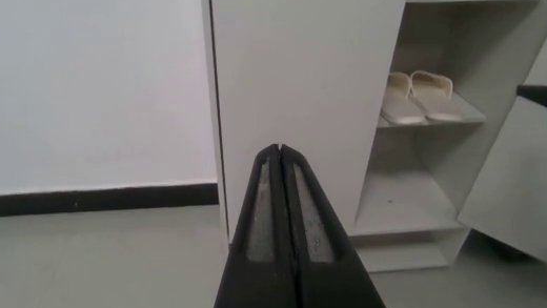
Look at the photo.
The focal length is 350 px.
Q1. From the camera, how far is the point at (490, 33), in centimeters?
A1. Approximately 60.2cm.

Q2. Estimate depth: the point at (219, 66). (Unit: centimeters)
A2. It's roughly 43.2cm from the lens.

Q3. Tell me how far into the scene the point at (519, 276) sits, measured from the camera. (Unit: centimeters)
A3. It's about 76.2cm away.

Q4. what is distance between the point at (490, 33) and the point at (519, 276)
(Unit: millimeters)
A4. The distance is about 526mm.

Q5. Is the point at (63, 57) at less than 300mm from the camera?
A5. no

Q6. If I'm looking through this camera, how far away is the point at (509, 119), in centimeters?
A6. About 55.5cm from the camera.

